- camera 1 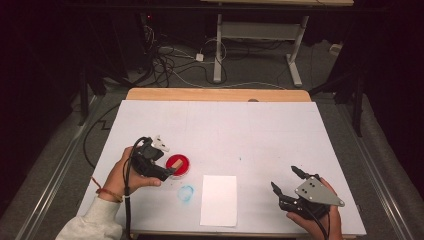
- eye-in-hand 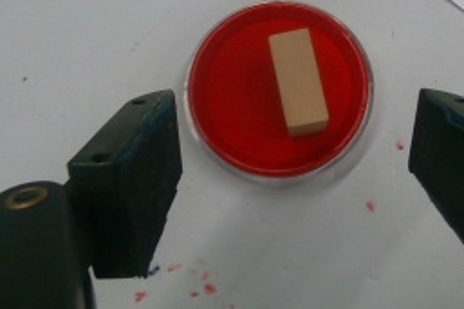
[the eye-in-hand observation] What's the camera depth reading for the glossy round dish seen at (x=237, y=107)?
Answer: 6.5 inches
